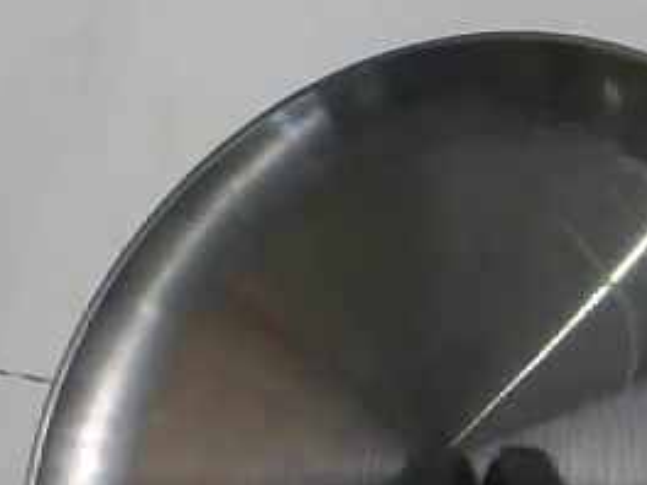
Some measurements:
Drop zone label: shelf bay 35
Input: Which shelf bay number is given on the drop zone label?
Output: The label gives shelf bay 35.
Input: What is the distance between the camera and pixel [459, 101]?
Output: 37.2 centimeters.
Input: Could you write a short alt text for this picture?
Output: A shiny round metal dish on a pale surface, with two dark tips at the bottom edge of the view.
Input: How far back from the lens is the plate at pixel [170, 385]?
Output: 38.6 centimeters.
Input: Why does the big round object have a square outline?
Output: It doesn't; its visible edge is curved.
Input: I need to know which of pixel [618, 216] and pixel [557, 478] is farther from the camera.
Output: Pixel [618, 216].
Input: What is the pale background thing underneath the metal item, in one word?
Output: Surface
